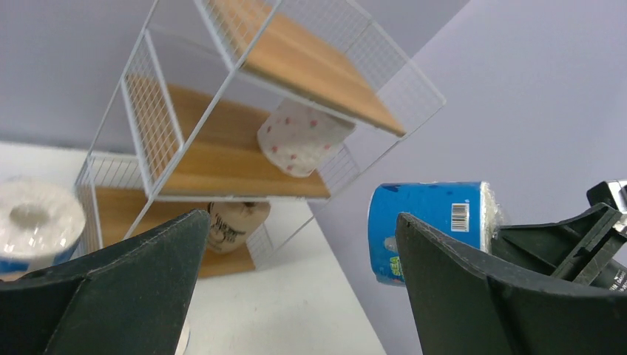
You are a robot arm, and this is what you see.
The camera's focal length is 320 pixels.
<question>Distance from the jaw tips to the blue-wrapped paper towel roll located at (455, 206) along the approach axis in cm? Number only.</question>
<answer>7.7</answer>
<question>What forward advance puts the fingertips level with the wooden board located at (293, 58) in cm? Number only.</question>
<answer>23.2</answer>
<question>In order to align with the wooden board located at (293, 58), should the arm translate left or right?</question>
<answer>left</answer>
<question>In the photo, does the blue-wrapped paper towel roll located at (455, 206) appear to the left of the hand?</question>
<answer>no</answer>
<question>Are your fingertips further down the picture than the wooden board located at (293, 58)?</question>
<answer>yes</answer>
